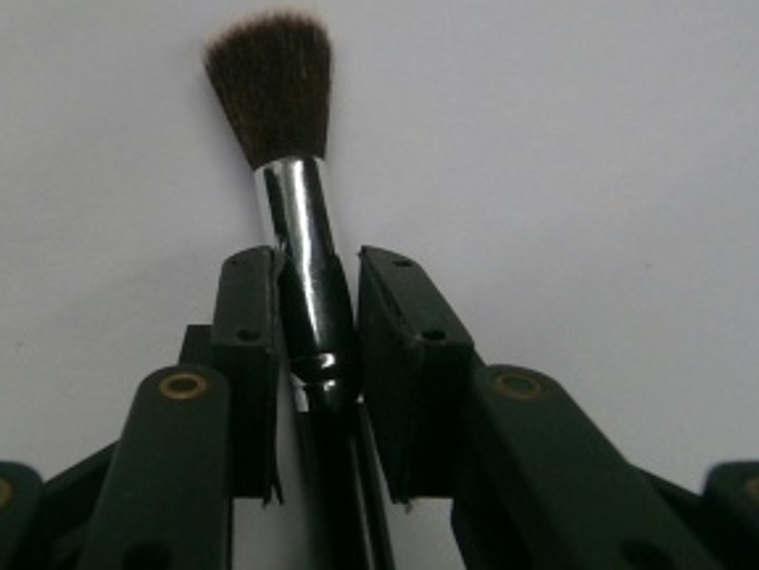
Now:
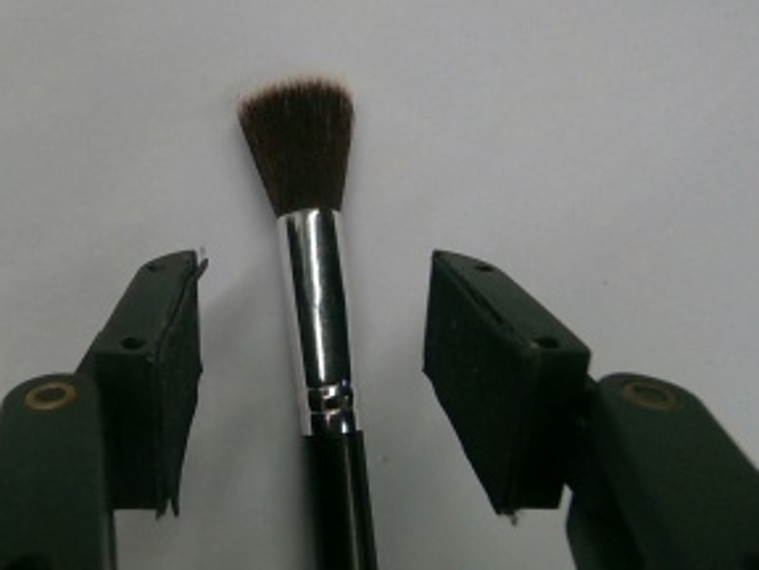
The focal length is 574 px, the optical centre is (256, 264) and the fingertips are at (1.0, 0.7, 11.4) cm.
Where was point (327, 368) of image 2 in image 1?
[320, 333]
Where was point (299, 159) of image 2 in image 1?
[272, 103]
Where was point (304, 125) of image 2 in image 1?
[275, 64]
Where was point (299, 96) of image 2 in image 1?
[265, 32]
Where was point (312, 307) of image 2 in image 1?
[299, 266]
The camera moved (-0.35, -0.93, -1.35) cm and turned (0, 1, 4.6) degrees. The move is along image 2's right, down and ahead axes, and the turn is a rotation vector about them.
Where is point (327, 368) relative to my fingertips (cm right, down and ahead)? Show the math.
Match in image 1: (320, 333)
Lens distortion: small
Without the rotation = (320, 333) rotated by (0, -1, -4.6) degrees = (315, 328)
Disparity in y = 328 - 368 = -40 px
Pixels from centre = 328 - 264 = 64 px
Depth = (focal length * move down - pixels from centre * move ahead) / disparity = (574 * (-0.93) - 64 * (-1.35)) / (-40) = (-533.82 - (-86.4)) / (-40) = -447.42 / (-40) = 11.2 cm
Right of the camera = (x - centre x) * depth / focal length = (327 - 256) * 11.2 / 574 = 1.4 cm
Down from the camera = (y - centre y) * depth / focal length = (368 - 264) * 11.2 / 574 = 2.0 cm
Offset = (right, down, depth) - fingertips = (1.4, 2.0, 11.2) - (1.0, 0.7, 11.4) = (0.4, 1.3, -0.2) cm
Between the fingers? maybe
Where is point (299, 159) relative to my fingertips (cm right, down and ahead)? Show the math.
Match in image 1: (272, 103)
Lens distortion: small
Without the rotation = (272, 103) rotated by (0, -1, -4.6) degrees = (249, 103)
Disparity in y = 103 - 159 = -56 px
Pixels from centre = 103 - 264 = -161 px
Depth = (focal length * move down - pixels from centre * move ahead) / disparity = (574 * (-0.93) - (-161) * (-1.35)) / (-56) = (-533.82 - 217.35) / (-56) = -751.17 / (-56) = 13.4 cm
Right of the camera = (x - centre x) * depth / focal length = (299 - 256) * 13.4 / 574 = 1.0 cm
Down from the camera = (y - centre y) * depth / focal length = (159 - 264) * 13.4 / 574 = -2.5 cm
Offset = (right, down, depth) - fingertips = (1.0, -2.5, 13.4) - (1.0, 0.7, 11.4) = (0.0, -3.2, 2.0) cm
Between the fingers? no
